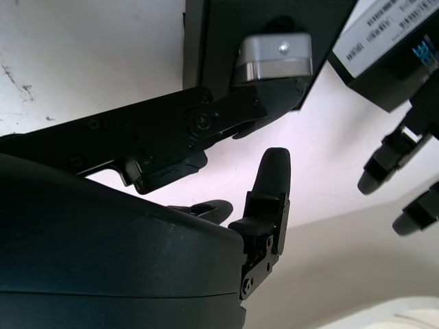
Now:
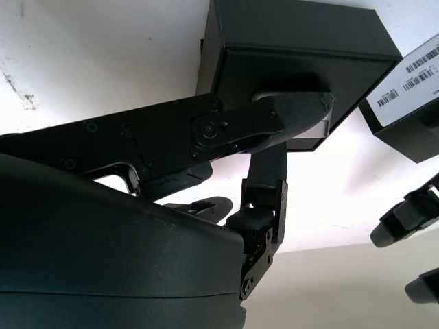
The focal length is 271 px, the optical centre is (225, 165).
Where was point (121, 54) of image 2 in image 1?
[111, 35]
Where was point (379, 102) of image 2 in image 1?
[348, 56]
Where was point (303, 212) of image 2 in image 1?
[294, 182]
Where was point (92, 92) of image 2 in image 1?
[86, 77]
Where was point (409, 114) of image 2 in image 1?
[375, 62]
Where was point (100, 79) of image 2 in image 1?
[93, 62]
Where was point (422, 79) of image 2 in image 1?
[382, 29]
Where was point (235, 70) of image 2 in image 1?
[219, 32]
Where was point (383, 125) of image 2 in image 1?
[354, 76]
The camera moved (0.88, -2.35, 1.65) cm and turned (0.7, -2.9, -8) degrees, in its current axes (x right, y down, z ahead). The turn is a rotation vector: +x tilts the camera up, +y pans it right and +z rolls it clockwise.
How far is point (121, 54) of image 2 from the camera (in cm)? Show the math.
In image 1: (111, 35)
Lens distortion: small
Corrected for the turn = (111, 35) rotated by (-0.7, 2.9, 8) degrees = (146, 28)
Parallax in y = 28 - 54 = -26 px
Pixels from centre = 28 - 165 = -137 px
Depth = (focal length * move down - pixels from centre * move ahead) / parallax = (271 * (-2.35) - (-137) * 1.65) / (-26) = (-636.85 - (-226.05)) / (-26) = -410.8 / (-26) = 15.8 cm
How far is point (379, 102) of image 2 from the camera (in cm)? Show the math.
In image 1: (348, 56)
Lens distortion: small
Corrected for the turn = (348, 56) rotated by (-0.7, 2.9, 8) degrees = (379, 77)
Parallax in y = 77 - 102 = -25 px
Pixels from centre = 77 - 165 = -88 px
Depth = (focal length * move down - pixels from centre * move ahead) / parallax = (271 * (-2.35) - (-88) * 1.65) / (-25) = (-636.85 - (-145.2)) / (-25) = -491.65 / (-25) = 19.7 cm
